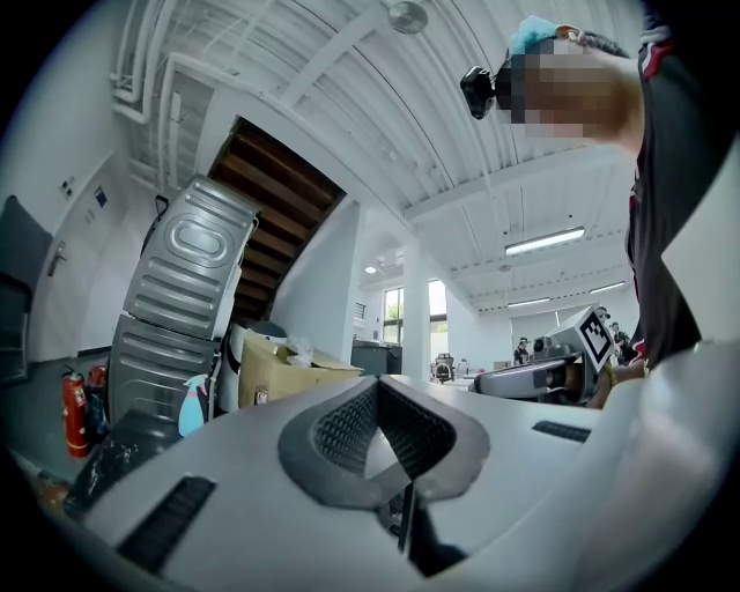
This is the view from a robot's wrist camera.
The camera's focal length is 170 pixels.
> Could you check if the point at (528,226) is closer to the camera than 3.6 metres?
Yep.
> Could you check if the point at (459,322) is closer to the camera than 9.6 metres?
Yep.
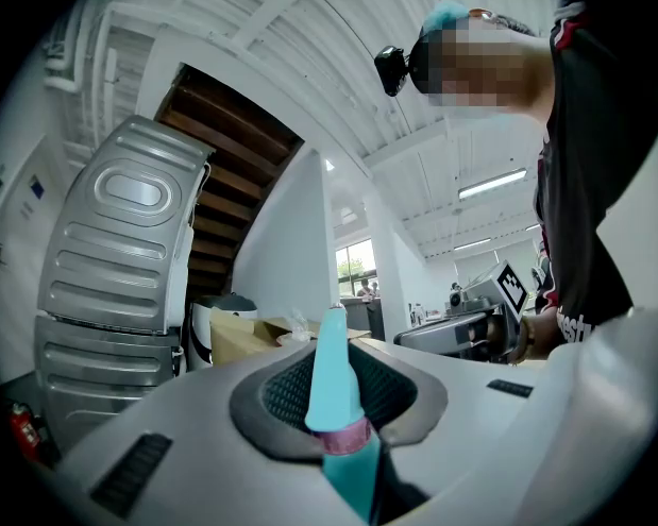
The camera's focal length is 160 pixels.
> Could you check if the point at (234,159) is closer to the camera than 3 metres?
Yep.
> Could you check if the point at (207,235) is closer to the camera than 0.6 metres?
Nope.
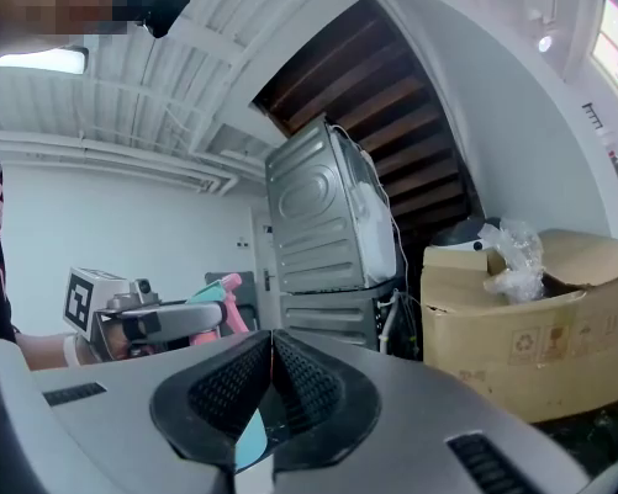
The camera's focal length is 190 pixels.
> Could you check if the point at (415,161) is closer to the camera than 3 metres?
Yep.
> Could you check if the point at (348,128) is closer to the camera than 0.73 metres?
Nope.
